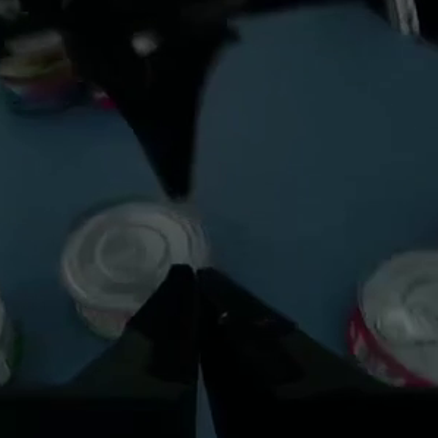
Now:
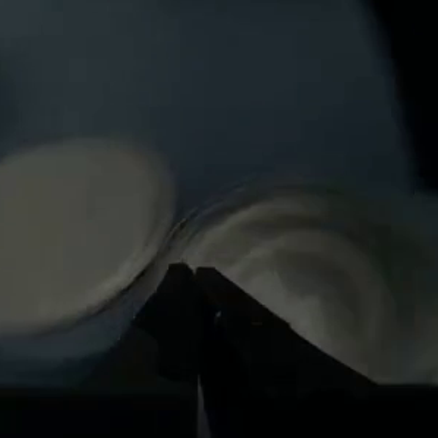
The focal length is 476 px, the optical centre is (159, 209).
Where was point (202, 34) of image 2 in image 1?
[43, 173]
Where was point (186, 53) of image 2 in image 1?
[30, 190]
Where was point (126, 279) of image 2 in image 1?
out of view
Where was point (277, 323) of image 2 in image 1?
on the gripper
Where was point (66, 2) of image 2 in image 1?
out of view
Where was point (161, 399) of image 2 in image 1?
on the gripper
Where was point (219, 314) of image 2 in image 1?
on the gripper
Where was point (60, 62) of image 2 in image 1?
out of view
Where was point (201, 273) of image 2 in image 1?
on the gripper
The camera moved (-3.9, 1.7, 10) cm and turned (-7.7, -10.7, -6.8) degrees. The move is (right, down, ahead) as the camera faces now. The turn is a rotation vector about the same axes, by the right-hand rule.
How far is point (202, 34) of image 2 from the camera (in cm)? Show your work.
Same point in image 1: (43, 173)
Lens distortion: small
Corrected for the turn = (43, 173) rotated by (7.7, 10.7, 6.8) degrees = (141, 101)
Disparity in y = 101 - 34 = 67 px
Pixels from centre = 101 - 209 = -108 px
Depth = (focal length · move down - pixels from centre · move ahead) / disparity = (476 · 1.7 - (-108) · 10) / 67 = (809.2 - (-1080)) / 67 = 1889.2 / 67 = 28.2 cm
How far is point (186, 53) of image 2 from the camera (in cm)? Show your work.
Same point in image 1: (30, 190)
Lens distortion: small
Corrected for the turn = (30, 190) rotated by (7.7, 10.7, 6.8) degrees = (127, 117)
Disparity in y = 117 - 53 = 64 px
Pixels from centre = 117 - 209 = -92 px
Depth = (focal length · move down - pixels from centre · move ahead) / disparity = (476 · 1.7 - (-92) · 10) / 64 = (809.2 - (-920)) / 64 = 1729.2 / 64 = 27.0 cm
